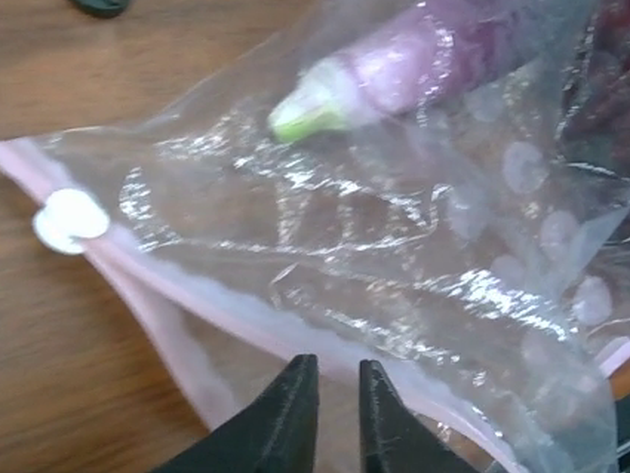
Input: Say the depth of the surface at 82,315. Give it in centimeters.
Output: Roughly 19.4 cm from the viewpoint.
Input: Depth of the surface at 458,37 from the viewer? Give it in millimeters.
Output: It's about 224 mm away.
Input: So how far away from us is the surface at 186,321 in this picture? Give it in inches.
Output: The camera is 7.3 in from the surface at 186,321.
